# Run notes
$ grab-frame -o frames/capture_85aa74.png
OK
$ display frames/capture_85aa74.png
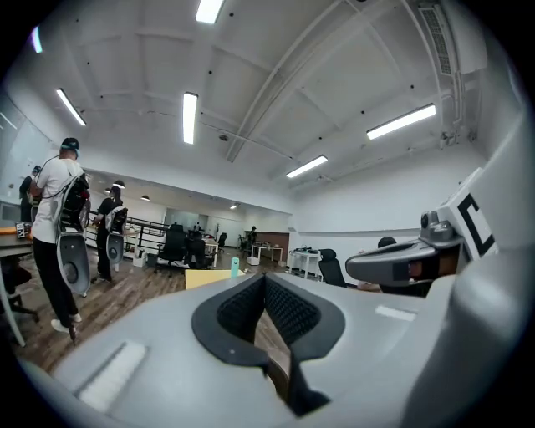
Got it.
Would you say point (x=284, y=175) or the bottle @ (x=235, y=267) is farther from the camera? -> Point (x=284, y=175)
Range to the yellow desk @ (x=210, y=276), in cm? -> 108 cm
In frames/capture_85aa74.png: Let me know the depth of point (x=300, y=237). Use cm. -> 480 cm
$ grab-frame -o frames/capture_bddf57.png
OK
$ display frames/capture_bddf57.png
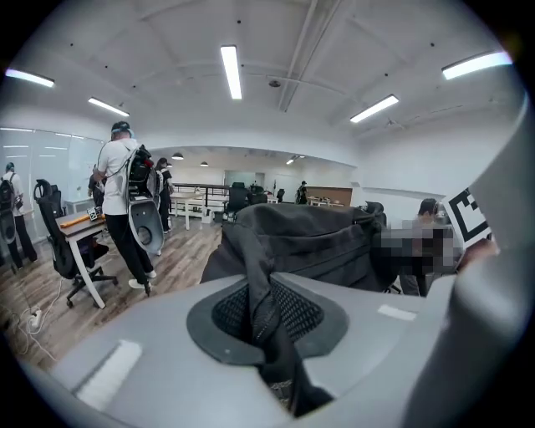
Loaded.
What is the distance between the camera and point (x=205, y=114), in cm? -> 296 cm
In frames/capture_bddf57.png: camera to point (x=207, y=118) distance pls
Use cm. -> 300 cm
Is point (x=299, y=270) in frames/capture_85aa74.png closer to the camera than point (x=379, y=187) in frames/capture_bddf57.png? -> Nope
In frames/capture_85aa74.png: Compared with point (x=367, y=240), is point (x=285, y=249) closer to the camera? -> Nope
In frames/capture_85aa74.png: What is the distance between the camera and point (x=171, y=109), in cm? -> 210 cm
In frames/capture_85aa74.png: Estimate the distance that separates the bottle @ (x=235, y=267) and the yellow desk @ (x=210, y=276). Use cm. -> 30 cm
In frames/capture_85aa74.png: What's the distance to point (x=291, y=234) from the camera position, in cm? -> 521 cm
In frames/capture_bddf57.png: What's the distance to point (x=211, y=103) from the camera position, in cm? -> 287 cm
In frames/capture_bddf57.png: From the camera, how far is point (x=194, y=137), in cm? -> 311 cm
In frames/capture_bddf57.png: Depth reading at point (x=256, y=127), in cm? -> 323 cm
